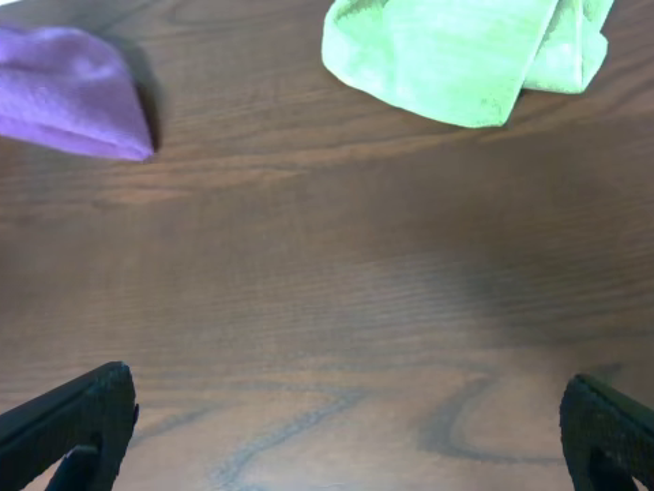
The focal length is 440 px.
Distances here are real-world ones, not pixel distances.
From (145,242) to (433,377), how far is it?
0.851ft

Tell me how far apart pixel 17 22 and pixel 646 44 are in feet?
2.280

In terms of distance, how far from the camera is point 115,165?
1.396 feet

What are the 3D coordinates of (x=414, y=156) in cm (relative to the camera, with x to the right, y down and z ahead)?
(7.1, -7.2, 35.3)

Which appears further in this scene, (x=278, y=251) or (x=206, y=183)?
(x=206, y=183)

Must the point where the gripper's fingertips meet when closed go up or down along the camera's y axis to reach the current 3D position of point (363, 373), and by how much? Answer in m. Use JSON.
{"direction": "down", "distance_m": 0.051}

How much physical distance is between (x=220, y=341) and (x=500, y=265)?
8.23 inches

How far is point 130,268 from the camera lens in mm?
375

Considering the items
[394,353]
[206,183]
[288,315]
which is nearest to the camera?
[394,353]

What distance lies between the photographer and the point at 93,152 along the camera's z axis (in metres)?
0.421

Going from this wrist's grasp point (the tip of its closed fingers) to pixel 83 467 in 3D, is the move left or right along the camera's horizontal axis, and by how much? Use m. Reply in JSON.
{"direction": "left", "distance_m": 0.049}

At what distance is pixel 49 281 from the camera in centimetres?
38.8

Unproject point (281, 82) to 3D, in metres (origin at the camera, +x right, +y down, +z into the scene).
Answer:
(-0.043, -0.154, 0.420)

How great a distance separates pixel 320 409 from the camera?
0.960ft

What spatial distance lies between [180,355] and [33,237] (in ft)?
0.654

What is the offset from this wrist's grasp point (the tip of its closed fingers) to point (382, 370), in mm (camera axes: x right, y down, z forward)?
(33, 49, 199)

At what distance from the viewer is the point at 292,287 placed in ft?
1.092

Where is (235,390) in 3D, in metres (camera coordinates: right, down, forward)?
(-0.064, 0.101, 0.312)

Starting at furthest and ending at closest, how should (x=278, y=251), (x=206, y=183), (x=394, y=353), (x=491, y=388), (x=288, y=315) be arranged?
(x=206, y=183)
(x=278, y=251)
(x=288, y=315)
(x=394, y=353)
(x=491, y=388)

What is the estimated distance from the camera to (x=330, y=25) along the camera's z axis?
0.384 metres

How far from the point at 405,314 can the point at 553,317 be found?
0.316ft

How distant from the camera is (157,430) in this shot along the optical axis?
314 mm

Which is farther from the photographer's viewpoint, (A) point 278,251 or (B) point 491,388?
(A) point 278,251

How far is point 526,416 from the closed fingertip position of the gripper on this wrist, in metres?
0.216

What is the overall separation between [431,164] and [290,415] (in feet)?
0.699

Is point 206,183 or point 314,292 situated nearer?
point 314,292

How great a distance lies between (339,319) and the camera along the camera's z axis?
0.314 metres
